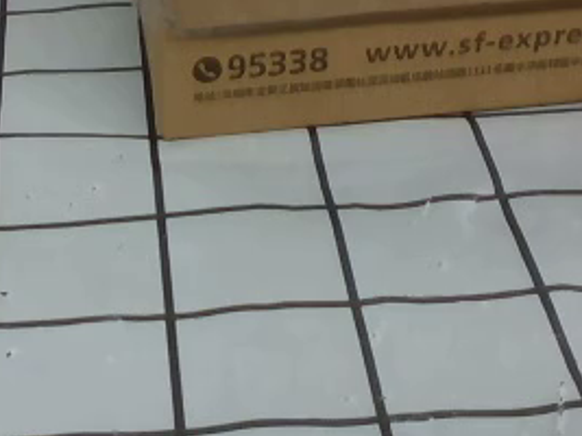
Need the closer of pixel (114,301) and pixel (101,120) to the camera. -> Pixel (114,301)
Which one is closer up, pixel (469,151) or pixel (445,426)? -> Pixel (445,426)
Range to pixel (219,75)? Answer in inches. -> 15.4 in
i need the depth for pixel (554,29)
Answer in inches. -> 15.3 in
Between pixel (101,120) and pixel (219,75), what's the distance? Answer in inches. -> 2.0 in
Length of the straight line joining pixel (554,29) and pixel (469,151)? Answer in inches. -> 1.7 in
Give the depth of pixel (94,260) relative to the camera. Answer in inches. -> 14.6 in
